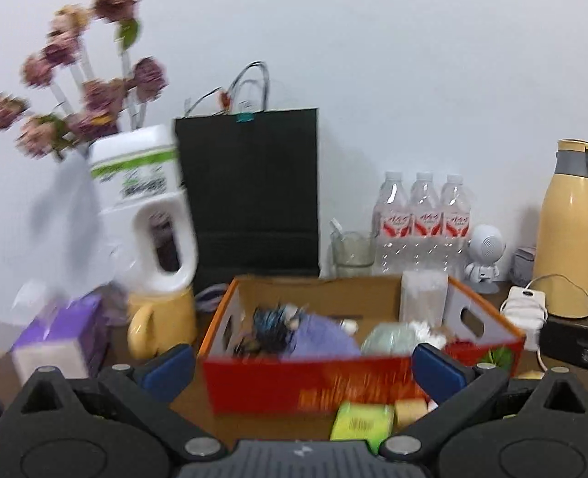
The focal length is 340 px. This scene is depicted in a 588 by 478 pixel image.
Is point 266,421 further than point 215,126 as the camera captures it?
No

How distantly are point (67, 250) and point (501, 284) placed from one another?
3.314 ft

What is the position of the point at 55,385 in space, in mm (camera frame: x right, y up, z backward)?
(-65, -38, -70)

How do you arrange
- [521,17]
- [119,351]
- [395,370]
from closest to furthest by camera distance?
[395,370] → [119,351] → [521,17]

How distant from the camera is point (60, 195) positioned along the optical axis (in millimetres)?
674

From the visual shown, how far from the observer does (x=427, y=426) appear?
0.06 meters

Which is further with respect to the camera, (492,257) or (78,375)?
(492,257)

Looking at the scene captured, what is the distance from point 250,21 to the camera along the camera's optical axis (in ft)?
1.89

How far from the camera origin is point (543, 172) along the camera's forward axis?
0.61 m

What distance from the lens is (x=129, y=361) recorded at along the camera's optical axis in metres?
0.38

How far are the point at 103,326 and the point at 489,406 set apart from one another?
467 mm

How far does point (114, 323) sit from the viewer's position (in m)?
0.48

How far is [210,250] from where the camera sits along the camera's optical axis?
0.57 metres

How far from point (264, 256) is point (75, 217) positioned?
0.49m

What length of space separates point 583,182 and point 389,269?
40.3 cm

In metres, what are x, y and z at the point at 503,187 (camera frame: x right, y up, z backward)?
(0.444, 0.118, -0.625)

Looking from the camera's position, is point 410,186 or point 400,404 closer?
point 400,404

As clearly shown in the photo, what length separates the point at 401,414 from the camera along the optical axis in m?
0.28

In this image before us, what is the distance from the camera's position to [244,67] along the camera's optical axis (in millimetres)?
597

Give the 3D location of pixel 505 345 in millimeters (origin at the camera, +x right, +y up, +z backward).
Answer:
(212, -103, -283)

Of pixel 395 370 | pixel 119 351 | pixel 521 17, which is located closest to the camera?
pixel 395 370

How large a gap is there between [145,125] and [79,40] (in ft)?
0.86

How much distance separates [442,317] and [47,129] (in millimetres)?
689
